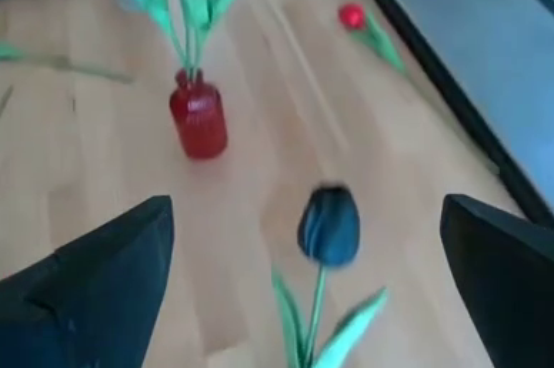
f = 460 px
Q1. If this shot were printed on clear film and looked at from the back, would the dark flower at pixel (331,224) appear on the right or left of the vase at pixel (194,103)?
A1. Left.

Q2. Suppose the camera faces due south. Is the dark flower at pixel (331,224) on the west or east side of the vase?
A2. West.

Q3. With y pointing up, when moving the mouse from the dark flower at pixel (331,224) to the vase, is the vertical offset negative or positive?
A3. Positive.

